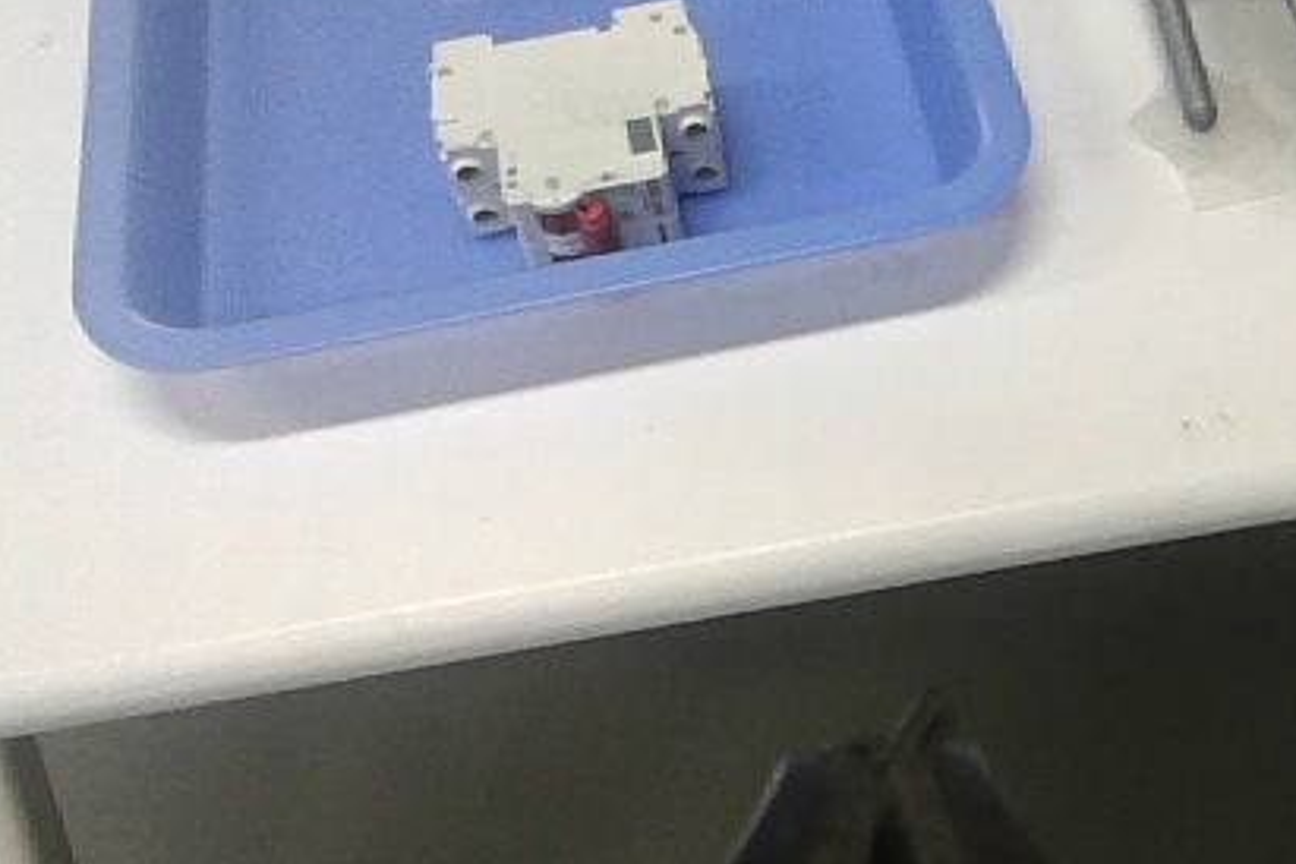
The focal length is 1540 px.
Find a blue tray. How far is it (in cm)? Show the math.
Location: (263, 206)
Edges: (89, 89), (1016, 89)
Size in pixels = 1016 − 89 = 927 px
Real size ≈ 26.5 cm
Depth = focal length × real size ÷ size in pixels = 1540 × 26.5 ÷ 927 = 44.0 cm
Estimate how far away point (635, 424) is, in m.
0.416
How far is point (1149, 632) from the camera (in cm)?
117.2
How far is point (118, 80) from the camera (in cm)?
45.0
